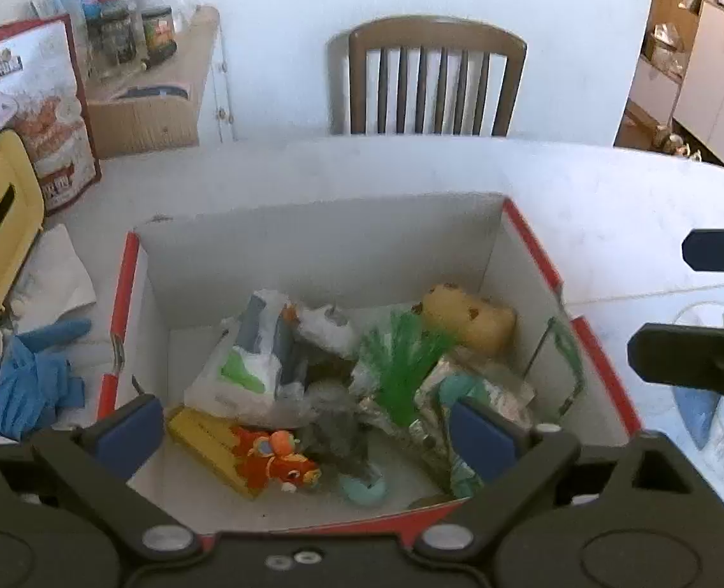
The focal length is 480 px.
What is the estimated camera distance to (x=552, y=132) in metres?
1.386

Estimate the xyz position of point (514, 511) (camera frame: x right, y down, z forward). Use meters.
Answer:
(0.024, 0.034, 0.066)

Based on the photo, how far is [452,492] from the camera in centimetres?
28.4

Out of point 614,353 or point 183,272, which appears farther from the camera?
point 614,353

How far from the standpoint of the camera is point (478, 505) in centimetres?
6.9

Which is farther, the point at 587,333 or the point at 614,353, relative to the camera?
the point at 614,353

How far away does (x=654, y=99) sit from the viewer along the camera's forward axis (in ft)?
7.849

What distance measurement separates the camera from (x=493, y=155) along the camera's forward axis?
591 millimetres

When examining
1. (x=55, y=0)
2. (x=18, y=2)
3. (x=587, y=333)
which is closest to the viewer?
(x=587, y=333)

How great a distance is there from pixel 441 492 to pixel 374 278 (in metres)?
0.172

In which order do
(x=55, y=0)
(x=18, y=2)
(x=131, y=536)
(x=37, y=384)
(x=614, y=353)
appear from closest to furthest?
(x=131, y=536), (x=37, y=384), (x=614, y=353), (x=18, y=2), (x=55, y=0)

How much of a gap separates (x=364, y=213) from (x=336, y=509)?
20.3 centimetres

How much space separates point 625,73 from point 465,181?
117.7 cm

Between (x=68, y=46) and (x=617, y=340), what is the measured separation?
0.620 meters

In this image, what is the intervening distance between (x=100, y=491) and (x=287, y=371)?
0.251 meters

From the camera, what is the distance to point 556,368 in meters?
0.293

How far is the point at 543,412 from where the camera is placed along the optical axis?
312 millimetres

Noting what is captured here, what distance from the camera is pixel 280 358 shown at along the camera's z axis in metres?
0.306

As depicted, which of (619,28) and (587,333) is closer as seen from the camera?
(587,333)

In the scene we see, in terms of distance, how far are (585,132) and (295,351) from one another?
57.20 inches

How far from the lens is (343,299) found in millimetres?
387

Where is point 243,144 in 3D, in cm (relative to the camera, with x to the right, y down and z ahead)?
(-14.8, -19.1, 57.4)

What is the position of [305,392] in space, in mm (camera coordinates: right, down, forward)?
(-40, 71, 336)
